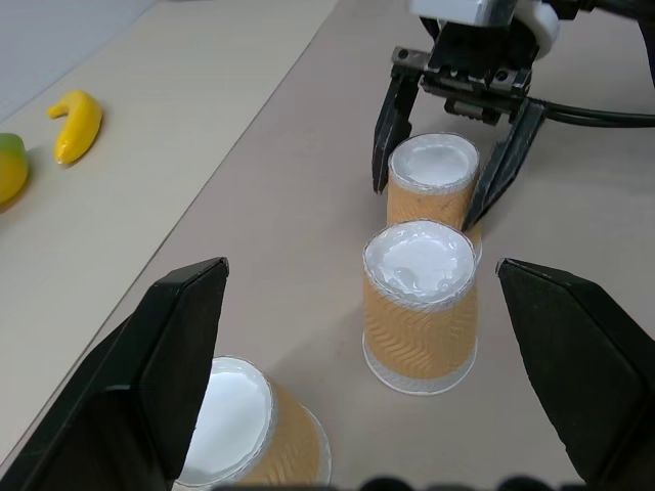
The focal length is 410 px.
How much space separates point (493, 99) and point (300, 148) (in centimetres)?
20.3

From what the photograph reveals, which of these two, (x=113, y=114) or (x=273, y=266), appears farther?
(x=113, y=114)

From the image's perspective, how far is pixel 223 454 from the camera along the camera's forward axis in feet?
0.481

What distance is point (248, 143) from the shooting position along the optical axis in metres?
0.423

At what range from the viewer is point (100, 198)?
16.16 inches

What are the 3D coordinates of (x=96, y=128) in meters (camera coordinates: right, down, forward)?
(-0.283, -0.147, 0.491)

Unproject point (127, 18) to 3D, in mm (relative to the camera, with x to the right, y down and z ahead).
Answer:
(-374, -430, 747)

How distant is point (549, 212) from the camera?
29.3 centimetres

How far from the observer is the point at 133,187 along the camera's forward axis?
41.1 centimetres

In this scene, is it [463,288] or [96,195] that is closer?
[463,288]

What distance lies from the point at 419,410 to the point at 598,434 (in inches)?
6.55

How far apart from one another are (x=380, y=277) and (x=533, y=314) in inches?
3.99

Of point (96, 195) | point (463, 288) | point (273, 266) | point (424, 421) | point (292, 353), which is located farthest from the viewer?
point (96, 195)

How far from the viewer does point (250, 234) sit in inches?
13.20

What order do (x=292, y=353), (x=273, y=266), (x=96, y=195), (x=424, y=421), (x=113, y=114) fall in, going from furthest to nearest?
(x=113, y=114) → (x=96, y=195) → (x=273, y=266) → (x=292, y=353) → (x=424, y=421)

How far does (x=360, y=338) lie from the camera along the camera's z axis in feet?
0.844

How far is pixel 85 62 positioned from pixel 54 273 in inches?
19.32

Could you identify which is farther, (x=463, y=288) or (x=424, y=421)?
(x=424, y=421)

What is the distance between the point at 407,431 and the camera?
0.713ft

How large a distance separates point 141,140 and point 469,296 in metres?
0.428

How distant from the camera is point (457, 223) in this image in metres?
0.240

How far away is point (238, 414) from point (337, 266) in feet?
0.515

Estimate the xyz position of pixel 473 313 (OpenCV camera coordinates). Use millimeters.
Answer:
(73, 33, 202)
